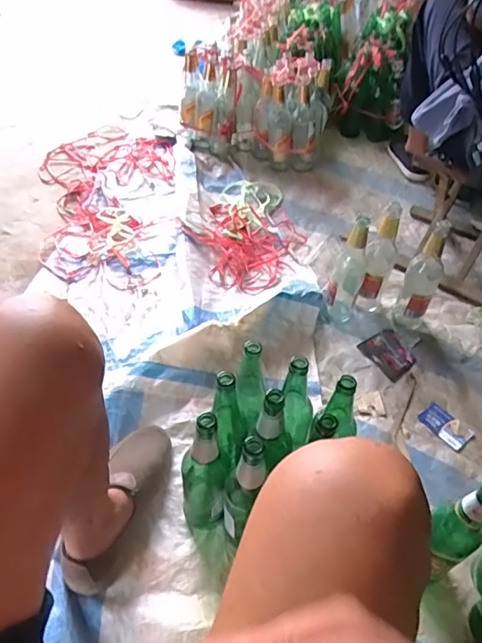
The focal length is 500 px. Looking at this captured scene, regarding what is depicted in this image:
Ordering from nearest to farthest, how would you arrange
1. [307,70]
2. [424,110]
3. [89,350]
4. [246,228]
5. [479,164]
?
[89,350], [479,164], [424,110], [246,228], [307,70]

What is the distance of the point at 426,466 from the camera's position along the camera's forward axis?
91.8 centimetres

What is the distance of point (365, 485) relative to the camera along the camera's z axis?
0.958 ft

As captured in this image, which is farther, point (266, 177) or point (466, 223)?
point (266, 177)

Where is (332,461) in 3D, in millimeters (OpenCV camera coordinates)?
(57, 87, 314)

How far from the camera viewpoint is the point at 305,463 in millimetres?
318

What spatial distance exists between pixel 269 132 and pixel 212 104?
22.2 cm

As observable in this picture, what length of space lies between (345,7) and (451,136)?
1507 millimetres

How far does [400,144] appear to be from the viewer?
178.9 cm

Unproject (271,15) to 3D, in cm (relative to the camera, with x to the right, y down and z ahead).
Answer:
(12.4, -124.7, 204.8)

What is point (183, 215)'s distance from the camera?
1.327m

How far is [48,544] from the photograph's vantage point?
0.413 m

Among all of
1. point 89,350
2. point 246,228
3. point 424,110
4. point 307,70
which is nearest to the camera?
point 89,350

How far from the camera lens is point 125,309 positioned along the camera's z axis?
3.862 ft

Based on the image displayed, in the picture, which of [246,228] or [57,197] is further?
[57,197]

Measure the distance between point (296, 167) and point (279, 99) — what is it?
0.215 m

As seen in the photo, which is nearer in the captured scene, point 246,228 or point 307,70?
point 246,228

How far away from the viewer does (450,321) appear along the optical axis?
119.7 centimetres

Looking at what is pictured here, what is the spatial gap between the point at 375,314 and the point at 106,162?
102.2 centimetres

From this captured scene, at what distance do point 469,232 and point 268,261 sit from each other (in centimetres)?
62.4

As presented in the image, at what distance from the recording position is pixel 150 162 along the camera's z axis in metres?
1.659

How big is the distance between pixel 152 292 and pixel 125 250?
0.179 m

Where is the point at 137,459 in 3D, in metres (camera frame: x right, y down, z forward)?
(-0.172, 0.230, 0.838)
